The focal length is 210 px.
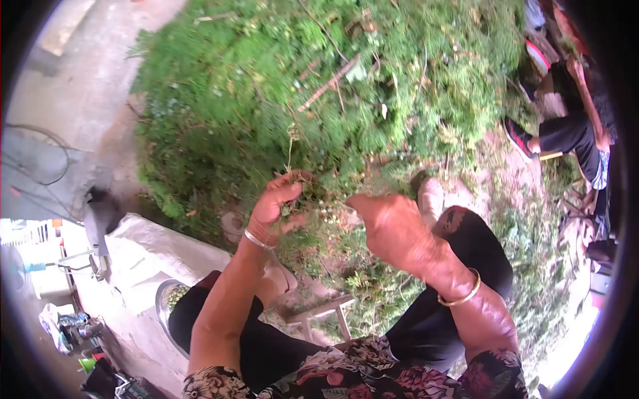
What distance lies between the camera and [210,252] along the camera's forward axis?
658 millimetres

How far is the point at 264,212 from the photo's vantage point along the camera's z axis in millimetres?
309

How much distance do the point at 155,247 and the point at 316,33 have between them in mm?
837

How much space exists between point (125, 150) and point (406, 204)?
1.330 metres

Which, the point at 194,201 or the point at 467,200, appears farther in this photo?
the point at 194,201

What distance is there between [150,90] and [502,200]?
1.422 metres

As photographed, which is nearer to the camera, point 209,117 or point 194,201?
point 209,117

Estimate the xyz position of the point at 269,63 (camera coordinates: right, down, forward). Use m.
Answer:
(-0.110, -0.337, 0.458)

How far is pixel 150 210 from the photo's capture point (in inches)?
31.58

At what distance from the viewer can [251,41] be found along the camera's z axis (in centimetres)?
41.9

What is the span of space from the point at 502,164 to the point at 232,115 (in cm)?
100.7

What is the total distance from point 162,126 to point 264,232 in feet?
2.044

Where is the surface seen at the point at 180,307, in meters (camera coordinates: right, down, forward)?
(-0.263, 0.233, 0.301)

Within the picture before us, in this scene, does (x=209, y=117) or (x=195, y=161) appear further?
(x=195, y=161)

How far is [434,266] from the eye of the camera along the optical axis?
0.174 meters

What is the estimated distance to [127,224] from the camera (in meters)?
0.594

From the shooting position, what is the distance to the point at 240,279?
0.271 metres

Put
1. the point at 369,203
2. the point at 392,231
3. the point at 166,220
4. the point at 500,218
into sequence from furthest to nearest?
the point at 166,220 → the point at 500,218 → the point at 369,203 → the point at 392,231

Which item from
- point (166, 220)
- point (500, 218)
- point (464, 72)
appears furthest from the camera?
point (166, 220)

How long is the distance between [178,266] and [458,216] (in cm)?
83.8

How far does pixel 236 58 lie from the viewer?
1.453ft

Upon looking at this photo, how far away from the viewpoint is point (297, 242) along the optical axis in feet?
2.164

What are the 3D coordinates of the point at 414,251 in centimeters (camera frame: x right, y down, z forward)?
(10.5, 6.2, 18.3)
